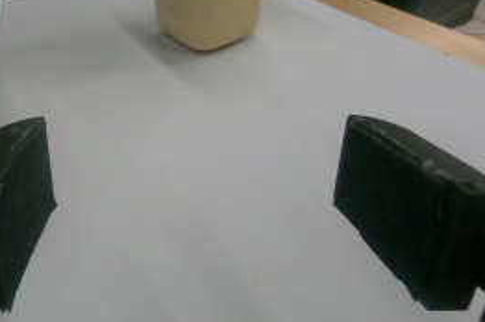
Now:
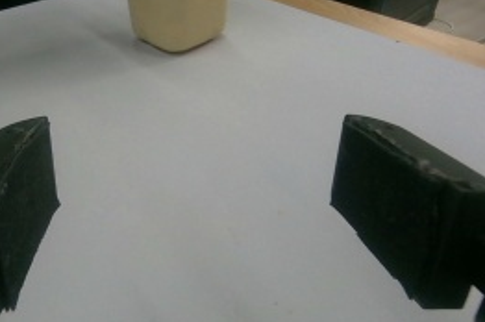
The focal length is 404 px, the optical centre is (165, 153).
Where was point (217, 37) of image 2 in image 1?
[247, 37]
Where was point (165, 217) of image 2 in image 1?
[181, 246]
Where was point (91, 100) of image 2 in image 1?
[108, 100]
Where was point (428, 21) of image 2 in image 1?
[467, 20]
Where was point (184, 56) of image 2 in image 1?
[210, 55]
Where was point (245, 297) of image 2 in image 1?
out of view
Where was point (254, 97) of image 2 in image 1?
[285, 109]
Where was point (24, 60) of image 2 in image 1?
[41, 48]
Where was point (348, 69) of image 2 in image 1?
[391, 83]
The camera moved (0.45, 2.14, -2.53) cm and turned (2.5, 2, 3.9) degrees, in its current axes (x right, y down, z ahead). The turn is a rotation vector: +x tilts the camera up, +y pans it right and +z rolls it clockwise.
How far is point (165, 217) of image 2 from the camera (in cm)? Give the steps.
In image 1: (181, 246)
Lens distortion: small
Corrected for the turn = (181, 246) rotated by (-2.5, -2, -3.9) degrees = (174, 264)
Disparity in y = 264 - 217 = 47 px
Pixels from centre = 264 - 153 = 111 px
Depth = (focal length * move down - pixels from centre * move ahead) / disparity = (404 * 2.14 - 111 * (-2.53)) / 47 = (864.56 - (-280.83)) / 47 = 1145.39 / 47 = 24.4 cm
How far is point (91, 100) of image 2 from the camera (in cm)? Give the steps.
In image 1: (108, 100)
Lens distortion: small
Corrected for the turn = (108, 100) rotated by (-2.5, -2, -3.9) degrees = (91, 122)
Disparity in y = 122 - 100 = 22 px
Pixels from centre = 122 - 153 = -31 px
Depth = (focal length * move down - pixels from centre * move ahead) / disparity = (404 * 2.14 - (-31) * (-2.53)) / 22 = (864.56 - 78.43) / 22 = 786.13 / 22 = 35.7 cm
